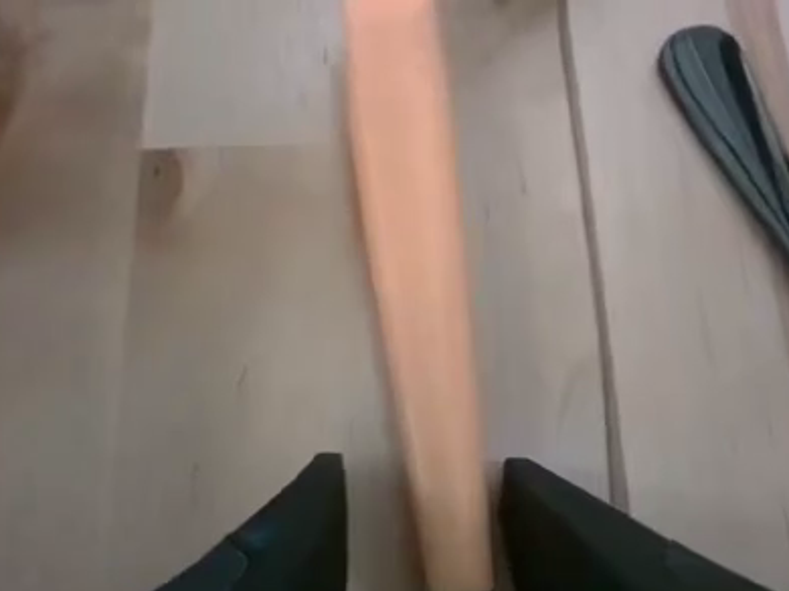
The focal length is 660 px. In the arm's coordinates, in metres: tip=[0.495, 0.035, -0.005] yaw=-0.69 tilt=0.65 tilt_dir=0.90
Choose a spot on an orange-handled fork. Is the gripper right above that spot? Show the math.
Orange-handled fork: pixel (411, 304)
Spot straight below the gripper: (428, 484)
Gap right in the picture ≈ -0.002 m
Gap up in the picture ≈ 0.027 m
Picture right, in the arm's axes = (cos(yaw), sin(yaw)) = (cos(-0.69), sin(-0.69)) = (0.771, -0.637)
Picture up, in the arm's axes = (-sin(yaw), cos(yaw)) = (0.637, 0.771)
Move = gap right × picture right + gap up × picture up = -0.002 × (0.771, -0.637) + 0.027 × (0.637, 0.771) = (0.016, 0.022) m
Target = tip + move = (0.495, 0.035) + (0.016, 0.022) = (0.511, 0.057) m
Distance to move = √(0.016² + 0.022²) = 0.027 m
Lined up (within 0.02 m)? 0.027 ≥ 0.02, so no
